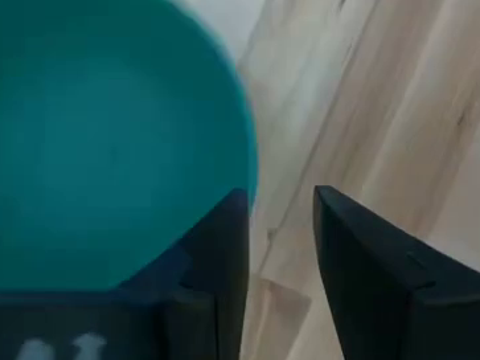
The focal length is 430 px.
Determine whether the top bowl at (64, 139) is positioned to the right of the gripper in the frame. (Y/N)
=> N
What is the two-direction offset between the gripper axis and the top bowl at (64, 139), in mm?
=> left: 101 mm; down: 24 mm
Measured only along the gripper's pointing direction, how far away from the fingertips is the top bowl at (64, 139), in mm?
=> 109 mm
